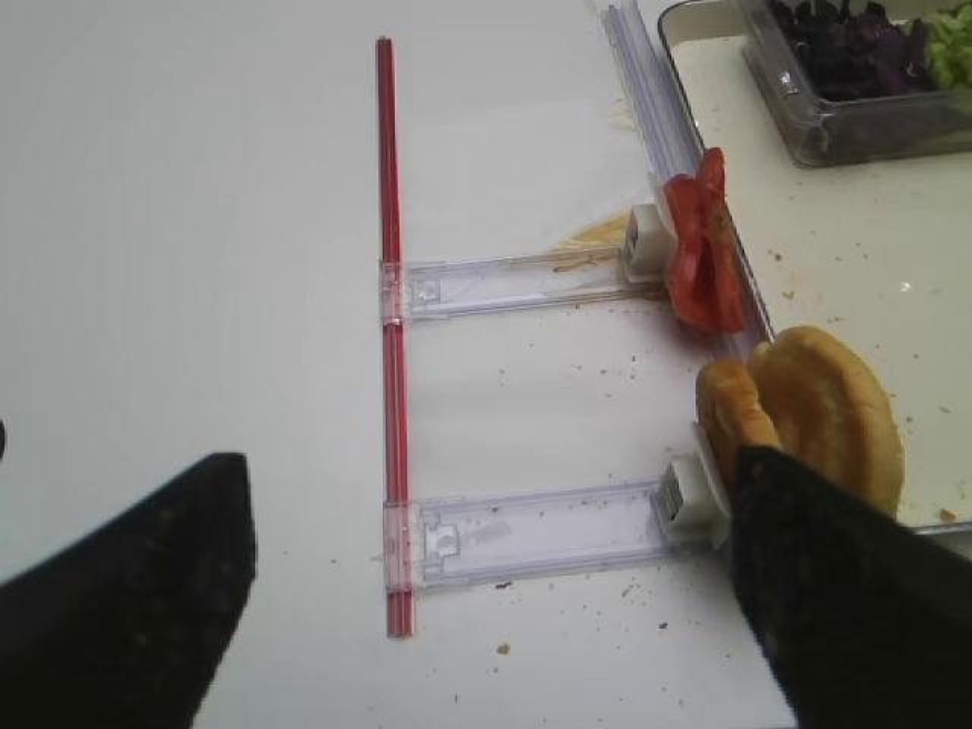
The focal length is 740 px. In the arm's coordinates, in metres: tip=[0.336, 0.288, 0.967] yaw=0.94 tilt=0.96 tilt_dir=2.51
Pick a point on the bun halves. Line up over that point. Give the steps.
Bun halves: at (805, 412)
Where the gripper would land: (492, 696)
Gap right in the image ≈ 0.119 m
Gap up in the image ≈ 0.086 m
Image right, in the arm's axes = (cos(yaw), sin(yaw)) = (cos(0.94), sin(0.94)) = (0.590, 0.808)
Image up, in the arm's axes = (-sin(yaw), cos(yaw)) = (-0.808, 0.590)
Move = gap right × image right + gap up × image up = 0.119 × (0.590, 0.808) + 0.086 × (-0.808, 0.590) = (0.001, 0.147) m
New position = tip + move = (0.336, 0.288) + (0.001, 0.147) = (0.337, 0.435) m
Distance to move = √(0.001² + 0.147²) = 0.147 m
Already lined up (within 0.02 m)? 0.147 ≥ 0.02, so no
